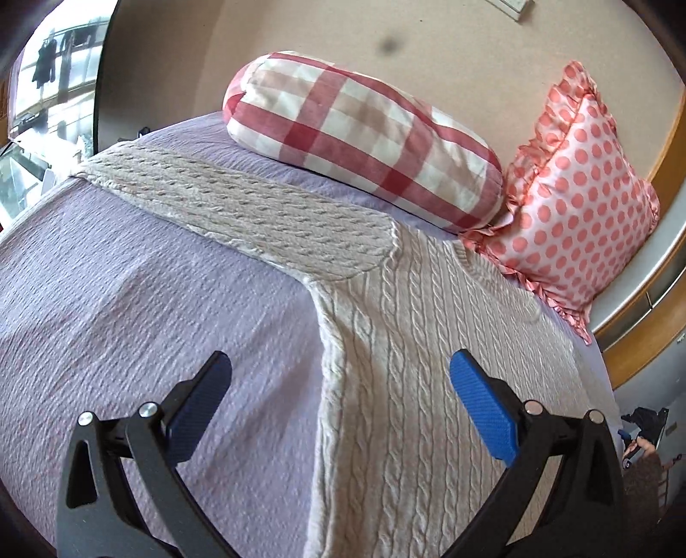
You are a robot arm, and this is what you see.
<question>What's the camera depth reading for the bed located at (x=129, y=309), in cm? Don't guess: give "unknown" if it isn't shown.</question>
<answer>13.7 cm</answer>
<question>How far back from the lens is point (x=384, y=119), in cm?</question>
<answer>30.0 cm</answer>
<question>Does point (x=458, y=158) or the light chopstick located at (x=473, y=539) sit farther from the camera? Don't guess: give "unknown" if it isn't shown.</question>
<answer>unknown</answer>
